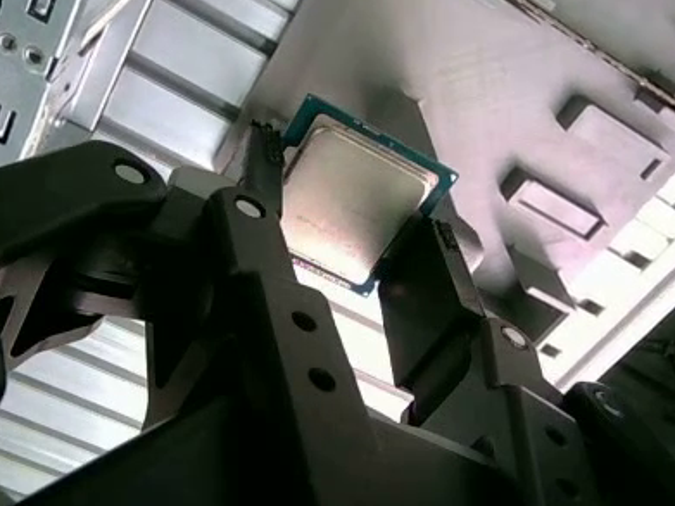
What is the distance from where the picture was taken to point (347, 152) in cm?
14.9

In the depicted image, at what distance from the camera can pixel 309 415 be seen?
75 mm

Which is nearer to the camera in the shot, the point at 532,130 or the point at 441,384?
the point at 441,384

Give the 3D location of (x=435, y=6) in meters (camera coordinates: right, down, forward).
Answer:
(0.046, -0.117, 0.327)

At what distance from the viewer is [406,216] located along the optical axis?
0.155 metres

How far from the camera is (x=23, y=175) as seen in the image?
9.7 cm

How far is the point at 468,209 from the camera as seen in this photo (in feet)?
1.265

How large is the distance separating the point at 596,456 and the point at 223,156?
0.956ft

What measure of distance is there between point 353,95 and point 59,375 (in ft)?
0.898

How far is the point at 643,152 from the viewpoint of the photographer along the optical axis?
360mm

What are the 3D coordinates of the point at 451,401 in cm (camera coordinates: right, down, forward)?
(1.9, 2.6, 11.9)

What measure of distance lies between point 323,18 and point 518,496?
284 mm

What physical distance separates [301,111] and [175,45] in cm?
21.1

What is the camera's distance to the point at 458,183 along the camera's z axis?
0.377 metres

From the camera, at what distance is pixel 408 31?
333 millimetres

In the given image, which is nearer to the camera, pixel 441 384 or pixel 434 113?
pixel 441 384

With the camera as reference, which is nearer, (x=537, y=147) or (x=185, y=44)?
(x=185, y=44)

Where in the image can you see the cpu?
(361,197)
